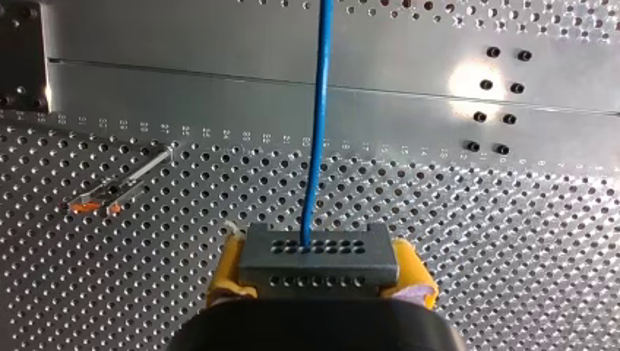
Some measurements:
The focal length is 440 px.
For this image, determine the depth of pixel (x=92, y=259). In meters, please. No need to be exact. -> 0.48
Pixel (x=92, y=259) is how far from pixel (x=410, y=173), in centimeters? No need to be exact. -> 35
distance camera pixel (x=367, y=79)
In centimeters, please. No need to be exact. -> 42
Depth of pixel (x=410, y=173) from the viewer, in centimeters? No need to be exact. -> 45
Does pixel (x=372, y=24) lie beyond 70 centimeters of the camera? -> No.
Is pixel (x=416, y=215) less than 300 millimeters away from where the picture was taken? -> No.
